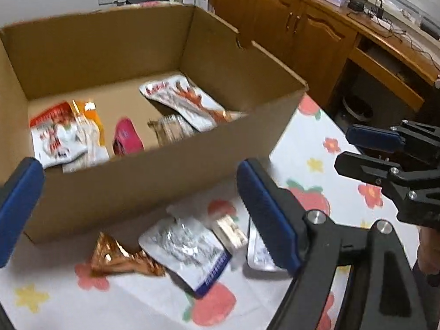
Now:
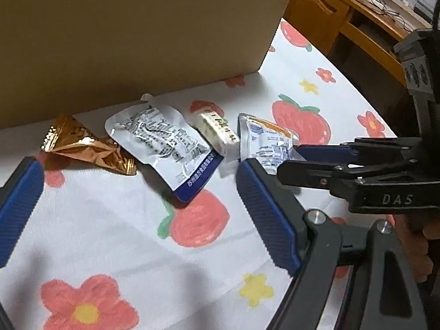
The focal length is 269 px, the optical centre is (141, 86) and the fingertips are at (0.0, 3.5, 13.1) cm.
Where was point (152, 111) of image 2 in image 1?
[176, 225]
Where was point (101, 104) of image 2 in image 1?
[133, 215]
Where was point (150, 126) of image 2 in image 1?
[175, 240]
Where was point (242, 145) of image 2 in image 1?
[250, 243]
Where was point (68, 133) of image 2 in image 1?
[110, 250]
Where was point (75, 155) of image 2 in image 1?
[117, 267]
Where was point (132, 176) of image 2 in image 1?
[162, 277]
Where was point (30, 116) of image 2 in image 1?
[71, 230]
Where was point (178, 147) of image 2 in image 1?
[198, 257]
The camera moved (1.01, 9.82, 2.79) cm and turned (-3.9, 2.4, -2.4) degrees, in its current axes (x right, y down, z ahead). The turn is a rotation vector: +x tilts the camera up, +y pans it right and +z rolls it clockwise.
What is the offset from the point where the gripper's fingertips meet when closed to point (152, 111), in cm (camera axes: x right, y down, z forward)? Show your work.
Same point in image 1: (176, 225)
Lens distortion: too large to triangulate
Estimated depth ≈ 21.4 cm
Right of the camera = (x - centre x) * depth / focal length = (152 - 141) * 21.4 / 269 = 0.9 cm
Down from the camera = (y - centre y) * depth / focal length = (111 - 86) * 21.4 / 269 = 2.0 cm
Offset = (right, down, depth) - fingertips = (0.9, 2.0, 21.4) - (0.0, 3.5, 13.1) = (0.9, -1.5, 8.3) cm
Between the fingers? no
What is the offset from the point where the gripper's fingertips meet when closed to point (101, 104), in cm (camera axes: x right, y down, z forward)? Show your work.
Same point in image 1: (133, 215)
Lens distortion: too large to triangulate
Estimated depth ≈ 22.8 cm
Right of the camera = (x - centre x) * depth / focal length = (101 - 141) * 22.8 / 269 = -3.4 cm
Down from the camera = (y - centre y) * depth / focal length = (104 - 86) * 22.8 / 269 = 1.5 cm
Offset = (right, down, depth) - fingertips = (-3.4, 1.5, 22.8) - (0.0, 3.5, 13.1) = (-3.4, -2.0, 9.7) cm
Between the fingers? no
